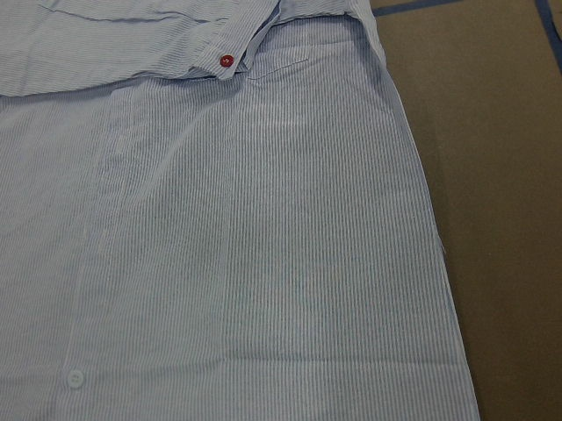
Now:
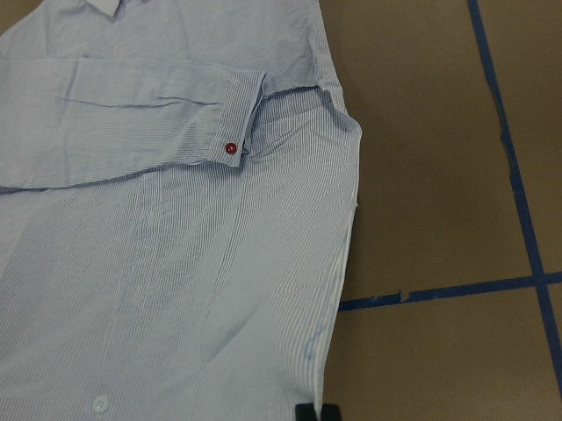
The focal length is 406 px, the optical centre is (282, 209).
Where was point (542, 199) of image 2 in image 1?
out of view
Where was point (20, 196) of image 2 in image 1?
out of view
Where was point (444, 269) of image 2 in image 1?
out of view
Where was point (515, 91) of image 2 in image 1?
out of view
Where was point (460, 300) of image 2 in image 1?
out of view
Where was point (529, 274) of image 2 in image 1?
out of view
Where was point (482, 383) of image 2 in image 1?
out of view
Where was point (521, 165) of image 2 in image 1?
out of view
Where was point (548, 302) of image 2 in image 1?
out of view
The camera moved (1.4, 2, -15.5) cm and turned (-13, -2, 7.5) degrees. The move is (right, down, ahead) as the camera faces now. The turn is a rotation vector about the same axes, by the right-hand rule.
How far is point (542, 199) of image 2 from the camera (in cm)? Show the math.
In image 1: out of view, so can't triangulate
Depth by eye ≈ 38.5 cm
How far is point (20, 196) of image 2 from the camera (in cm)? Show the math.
In image 1: out of view, so can't triangulate
Depth by eye ≈ 54.4 cm
